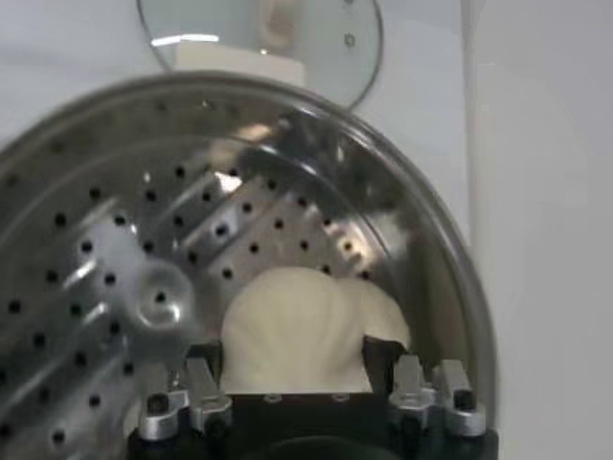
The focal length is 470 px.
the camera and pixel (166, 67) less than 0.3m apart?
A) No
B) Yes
A
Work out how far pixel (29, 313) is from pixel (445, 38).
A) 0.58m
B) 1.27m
A
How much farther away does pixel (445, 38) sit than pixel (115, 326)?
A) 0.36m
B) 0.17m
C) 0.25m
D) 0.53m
A
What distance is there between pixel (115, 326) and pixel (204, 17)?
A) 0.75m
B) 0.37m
B
